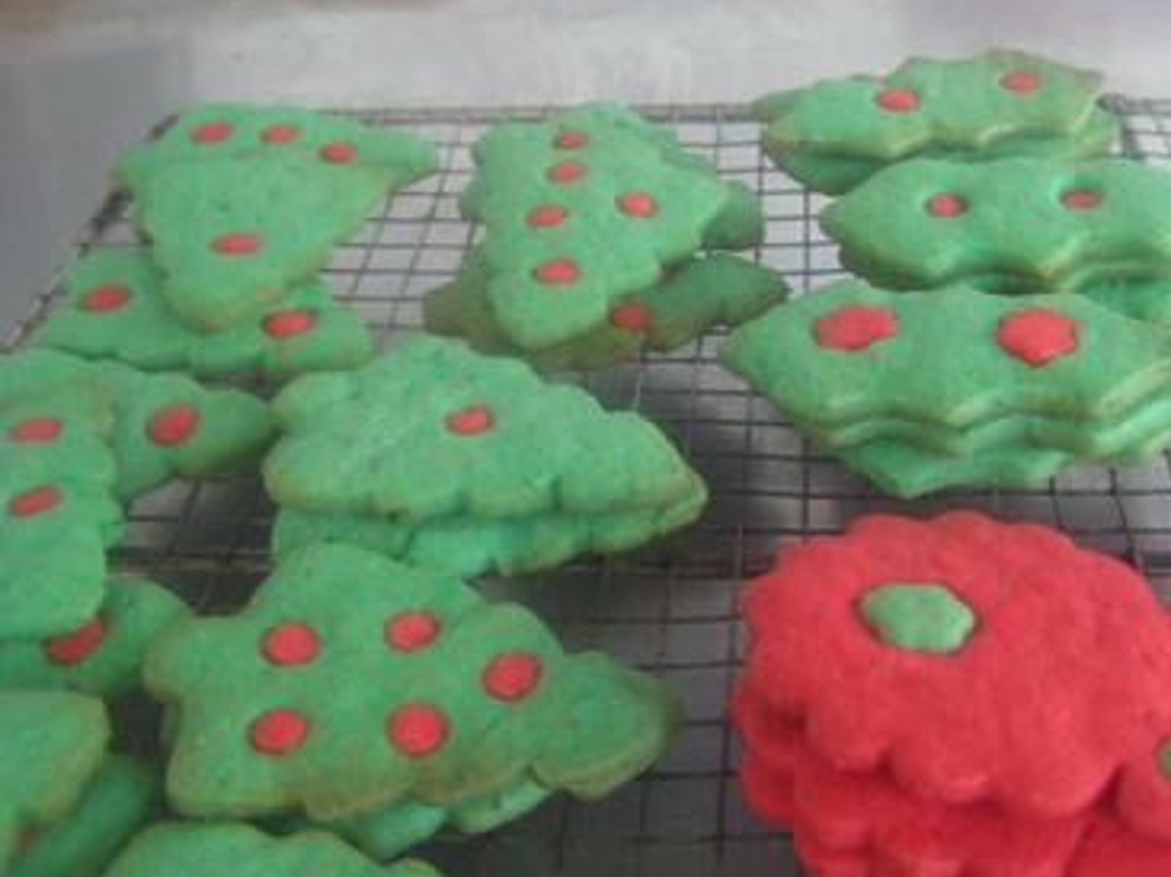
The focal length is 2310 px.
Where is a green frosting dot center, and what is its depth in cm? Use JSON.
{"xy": [916, 616], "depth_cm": 32.7}
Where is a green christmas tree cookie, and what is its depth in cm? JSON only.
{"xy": [388, 699], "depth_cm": 33.7}
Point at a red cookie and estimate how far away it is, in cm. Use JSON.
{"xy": [1019, 731], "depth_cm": 31.0}
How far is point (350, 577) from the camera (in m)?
0.356
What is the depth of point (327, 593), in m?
0.353
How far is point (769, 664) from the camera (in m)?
0.321
